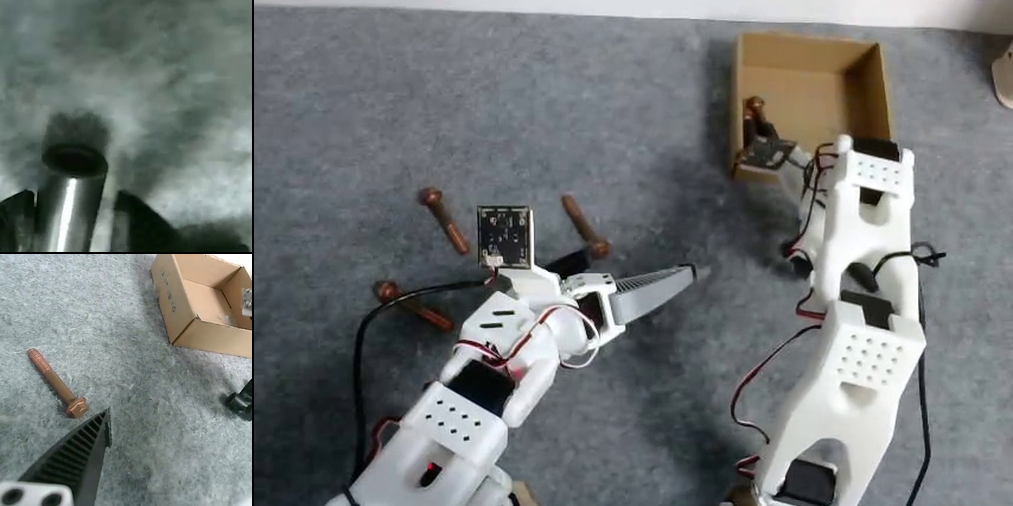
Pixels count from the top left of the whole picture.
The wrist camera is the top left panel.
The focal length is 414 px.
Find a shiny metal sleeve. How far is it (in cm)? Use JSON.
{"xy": [70, 217], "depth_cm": 10.3}
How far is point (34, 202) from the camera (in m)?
0.119
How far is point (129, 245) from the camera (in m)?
0.099
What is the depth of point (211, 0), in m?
0.098
